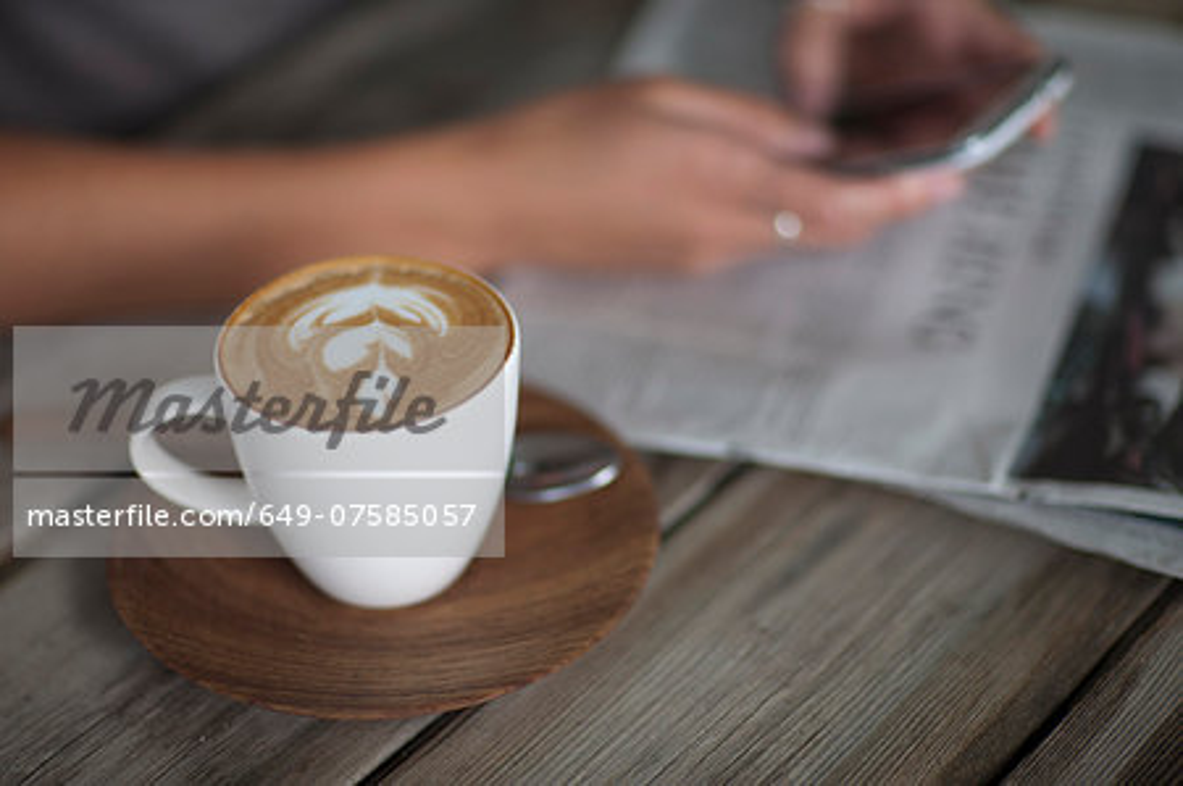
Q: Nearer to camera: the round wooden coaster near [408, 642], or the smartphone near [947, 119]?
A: The round wooden coaster is closer.
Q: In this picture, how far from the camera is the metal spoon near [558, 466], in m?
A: About 0.508 m.
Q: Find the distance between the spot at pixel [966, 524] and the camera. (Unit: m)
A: It's 0.500 m away.
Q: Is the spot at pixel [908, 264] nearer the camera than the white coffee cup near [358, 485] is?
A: no
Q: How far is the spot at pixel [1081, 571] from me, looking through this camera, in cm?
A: The depth is 48.2 cm.
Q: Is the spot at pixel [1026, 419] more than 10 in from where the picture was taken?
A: yes
